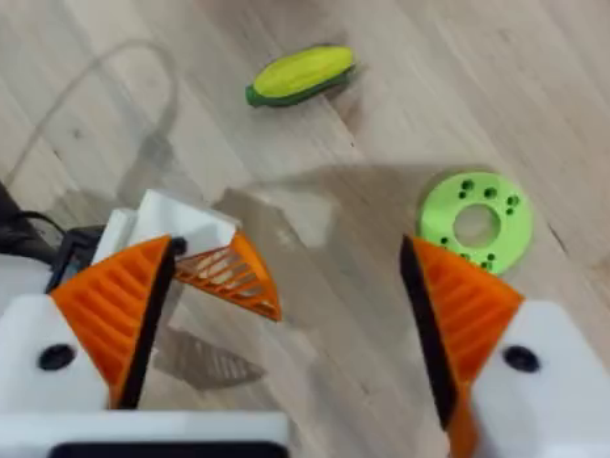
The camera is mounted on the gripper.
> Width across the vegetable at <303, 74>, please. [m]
0.04 meters.
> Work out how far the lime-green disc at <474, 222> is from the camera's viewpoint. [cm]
41 centimeters.
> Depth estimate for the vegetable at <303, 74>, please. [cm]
39 centimeters.
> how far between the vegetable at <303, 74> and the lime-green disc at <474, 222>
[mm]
192 millimeters.
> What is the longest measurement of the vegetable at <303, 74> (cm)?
10 centimeters.
